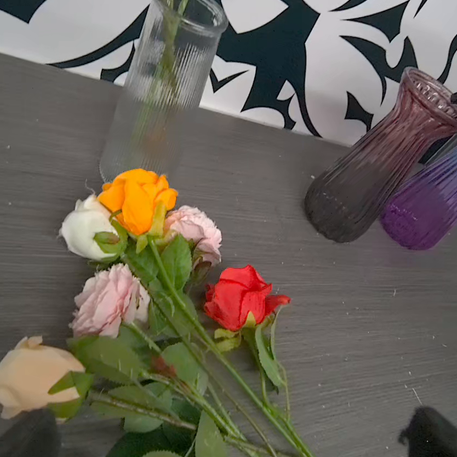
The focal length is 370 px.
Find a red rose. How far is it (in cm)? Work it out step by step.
Position in the image: (238, 296)
Edge pixels: (222, 326), (262, 278)
Span in the image = sqrt((262 - 222)^2 + (326 - 278)^2) = 62 px
Physical span: about 5.8 cm
Depth = focal length * physical span / span in the image = 370 * 5.8 / 62 = 34.6 cm
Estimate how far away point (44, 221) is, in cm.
36.1
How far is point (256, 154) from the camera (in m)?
0.592
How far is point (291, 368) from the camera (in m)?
0.382
